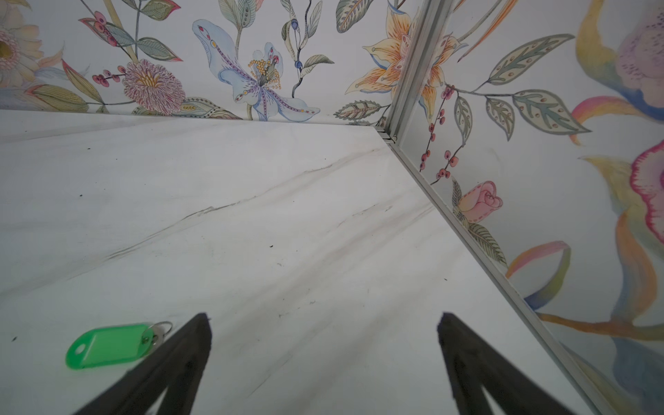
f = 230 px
<question>How far ahead, along the approach direction, is the green tag from the gripper fingers in mm? Just the number.</question>
<answer>35</answer>
<question>Vertical offset of the green tag w.r.t. gripper axis, gripper frame. Report lengths in mm.</question>
<answer>down 66</answer>
<question>What's the left-right separation from the fingertips to the green tag in mm?</question>
<answer>left 143</answer>
